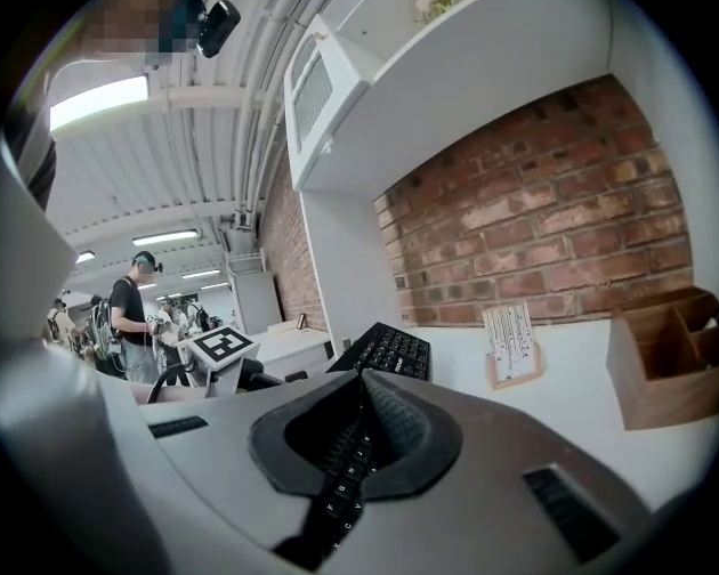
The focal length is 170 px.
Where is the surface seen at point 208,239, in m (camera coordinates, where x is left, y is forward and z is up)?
(3.306, 2.978, 1.053)

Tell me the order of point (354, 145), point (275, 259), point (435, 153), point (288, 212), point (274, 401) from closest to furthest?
point (274, 401) < point (354, 145) < point (435, 153) < point (288, 212) < point (275, 259)

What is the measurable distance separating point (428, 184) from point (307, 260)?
1.017 metres

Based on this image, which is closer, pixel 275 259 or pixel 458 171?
pixel 458 171

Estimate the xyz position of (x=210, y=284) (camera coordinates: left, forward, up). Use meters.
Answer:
(3.507, 3.320, 0.058)

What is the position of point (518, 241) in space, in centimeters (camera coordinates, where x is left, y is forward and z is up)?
(-35.2, 29.3, 10.2)

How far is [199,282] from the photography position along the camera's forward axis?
3.183 meters

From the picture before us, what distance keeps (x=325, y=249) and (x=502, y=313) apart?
397mm

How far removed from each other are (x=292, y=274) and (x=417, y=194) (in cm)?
144.9

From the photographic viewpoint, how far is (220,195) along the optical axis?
2143mm

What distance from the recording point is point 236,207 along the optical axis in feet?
6.833

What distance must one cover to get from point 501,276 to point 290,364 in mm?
985

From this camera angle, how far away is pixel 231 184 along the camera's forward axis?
2.003 m

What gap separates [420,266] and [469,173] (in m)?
0.294

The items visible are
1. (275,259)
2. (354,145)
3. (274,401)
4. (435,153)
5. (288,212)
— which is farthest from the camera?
(275,259)

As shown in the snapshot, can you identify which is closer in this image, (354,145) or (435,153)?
(354,145)

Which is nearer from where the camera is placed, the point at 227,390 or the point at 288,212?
the point at 227,390

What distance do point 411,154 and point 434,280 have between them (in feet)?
1.127

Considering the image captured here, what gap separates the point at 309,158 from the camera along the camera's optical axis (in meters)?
0.293

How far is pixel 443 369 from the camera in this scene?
0.367 m

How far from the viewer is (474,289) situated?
1.309 feet

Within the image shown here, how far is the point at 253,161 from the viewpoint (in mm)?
1416

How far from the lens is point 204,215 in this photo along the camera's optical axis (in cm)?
218.3
